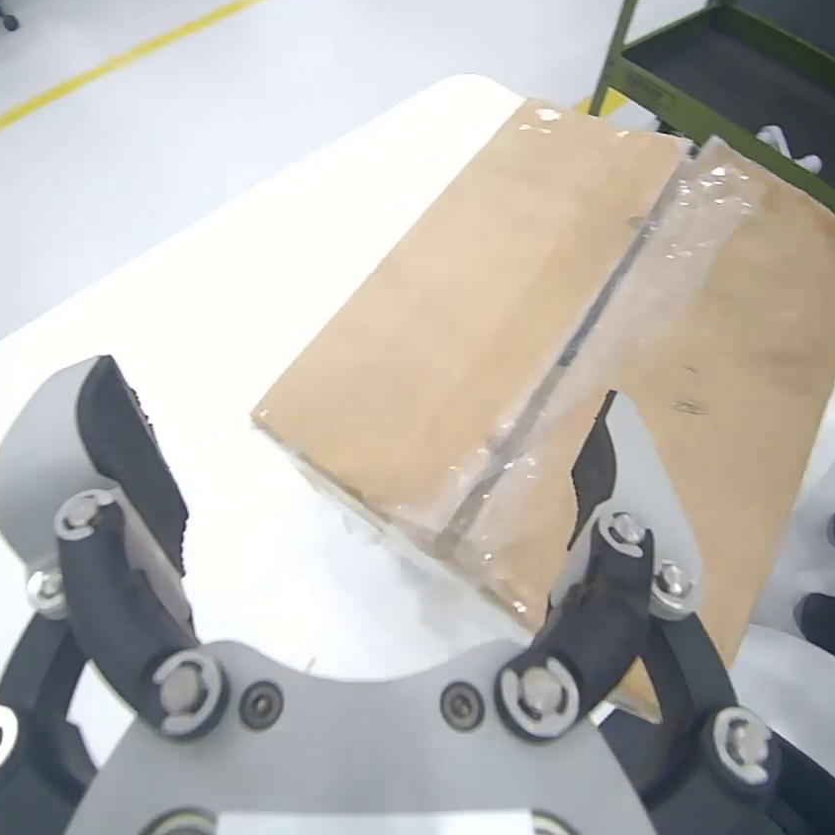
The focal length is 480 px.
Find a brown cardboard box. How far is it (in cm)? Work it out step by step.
Position in the image: (439, 377)
Edges: (406, 234), (794, 496)
Span in the image = sqrt((794 - 406)**2 + (496 - 234)**2) = 468 px
True span ~ 24.2 cm
Depth = focal length * true span / span in the image = 480 * 24.2 / 468 = 24.8 cm
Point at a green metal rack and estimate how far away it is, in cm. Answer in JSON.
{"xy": [831, 105], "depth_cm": 79.8}
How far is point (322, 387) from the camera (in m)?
0.255
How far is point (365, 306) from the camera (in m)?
0.276
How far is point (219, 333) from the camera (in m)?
0.470
